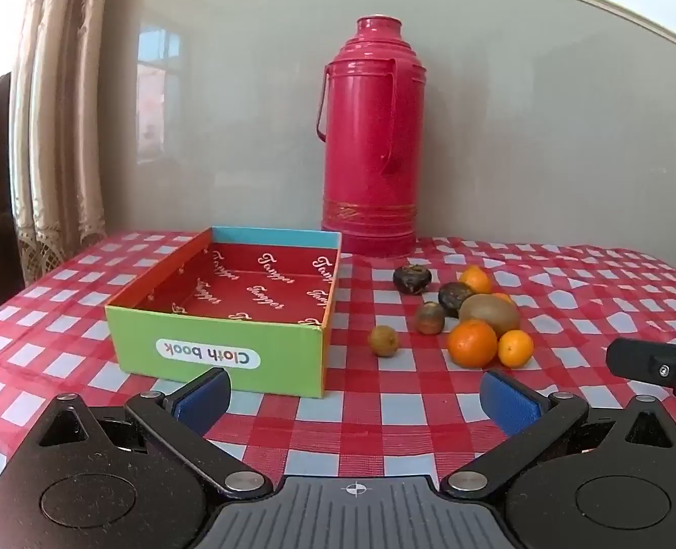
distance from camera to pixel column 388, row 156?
0.483 m
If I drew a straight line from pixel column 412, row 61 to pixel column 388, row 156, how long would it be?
0.150 m
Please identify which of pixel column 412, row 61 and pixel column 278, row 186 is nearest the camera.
Pixel column 412, row 61
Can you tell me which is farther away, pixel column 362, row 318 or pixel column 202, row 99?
Pixel column 202, row 99
